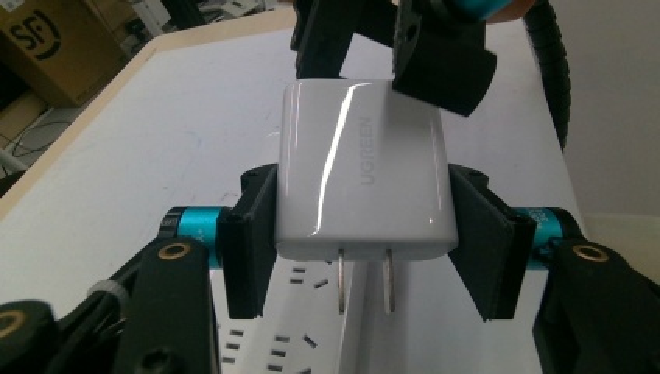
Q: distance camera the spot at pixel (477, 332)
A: About 169mm.
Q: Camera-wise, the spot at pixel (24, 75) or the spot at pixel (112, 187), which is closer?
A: The spot at pixel (112, 187).
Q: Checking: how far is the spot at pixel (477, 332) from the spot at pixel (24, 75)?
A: About 2727mm.
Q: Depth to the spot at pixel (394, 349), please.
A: About 174mm.
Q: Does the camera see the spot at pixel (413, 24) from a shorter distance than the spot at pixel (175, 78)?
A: Yes.
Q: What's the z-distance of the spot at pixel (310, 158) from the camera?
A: About 82mm.
